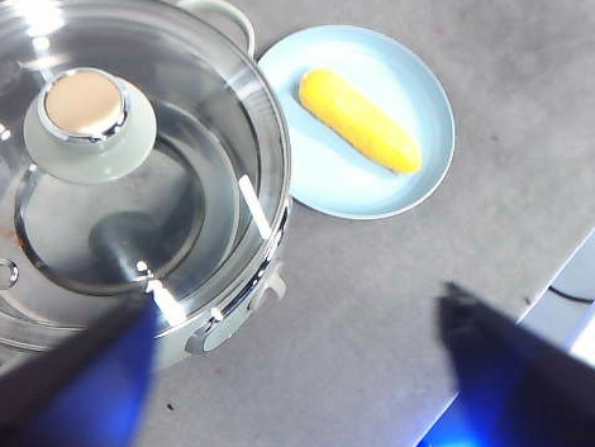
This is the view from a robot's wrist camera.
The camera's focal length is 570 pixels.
(1) Along the camera's axes, how far is it from the corn at pixel [361, 120] to the lid at pixel [82, 156] in each of left/right, up/down and forward/back? [meters]
Solution: 0.17 m left, then 0.04 m down, then 0.20 m back
(2) Express, in the camera's frame, the shift needed to bring the lid at pixel [82, 156] to the location of the plate at pixel [323, 181]: left/right, up/down, forward/back. [meters]
Solution: 0.14 m right, then 0.01 m down, then 0.20 m forward
(3) Hey, can you tell me if the corn is wider than 0.061 m? Answer yes or no.
Solution: no
